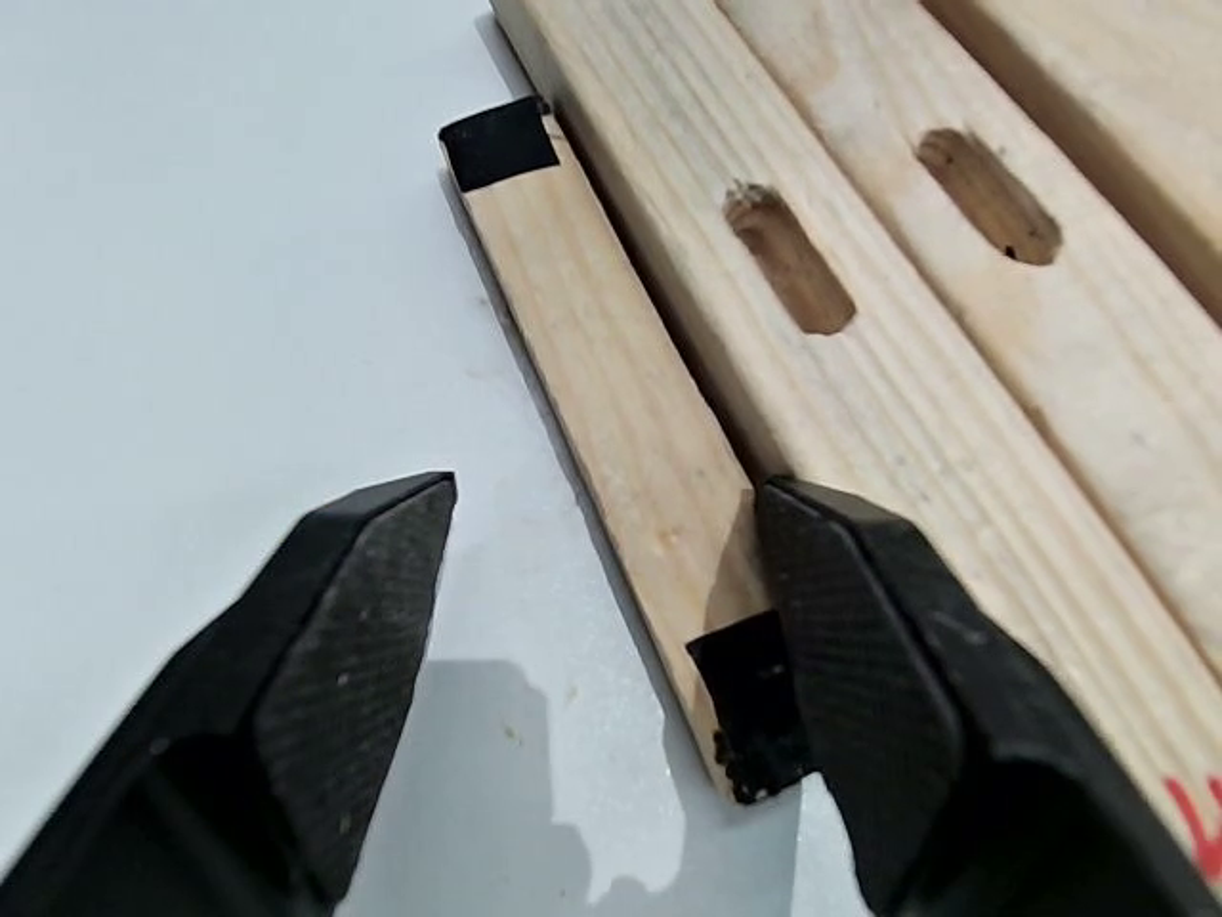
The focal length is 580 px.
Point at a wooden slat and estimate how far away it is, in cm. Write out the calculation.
Position in the image: (884, 409)
Opposite edges: (781, 471), (960, 335)
Apparent size = sqrt((960 - 781)^2 + (471 - 335)^2) = 225 px
Real size: about 3.9 cm
Distance = focal length * real size / apparent size = 580 * 3.9 / 225 = 10.1 cm
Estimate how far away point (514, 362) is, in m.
0.122
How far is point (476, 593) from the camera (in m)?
0.107
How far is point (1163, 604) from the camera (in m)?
0.087
